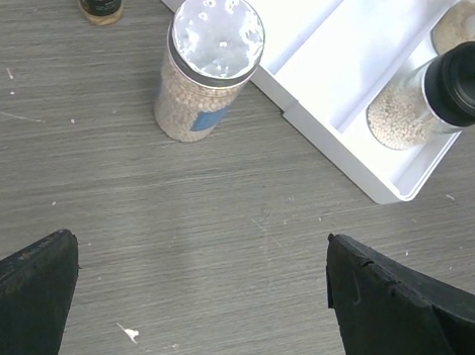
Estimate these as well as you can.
Q: If the gripper were to line up with the black cap @ (469,85), would it shift left or right?
A) left
B) right
A: B
Q: Robot self-check: advance 10 centimeters in gripper direction; still short of the jar @ (216,33)?
A) No
B) Yes
A: B
Q: What's the sideways correction so the jaws line up with the white divided tray @ (346,24)?
A) left: 14.2 centimeters
B) right: 14.2 centimeters
A: B
